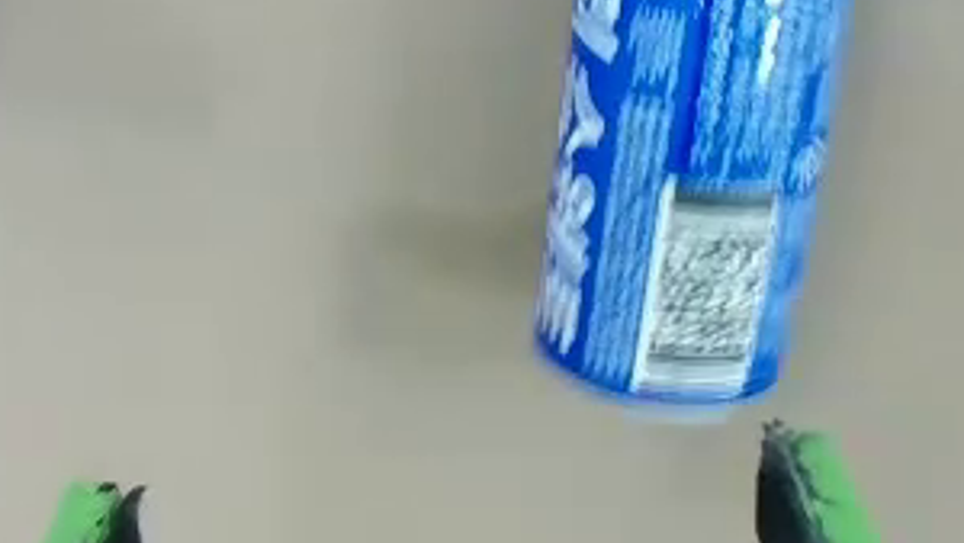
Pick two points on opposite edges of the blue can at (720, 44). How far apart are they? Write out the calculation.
Actual size ≈ 4.9 cm
Edge pixels: (574, 27), (835, 59)
Size in the image = √((835 - 574)² + (59 - 27)²) = 263 px
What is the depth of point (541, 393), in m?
0.273
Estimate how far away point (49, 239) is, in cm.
27.3
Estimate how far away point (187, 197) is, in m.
0.267
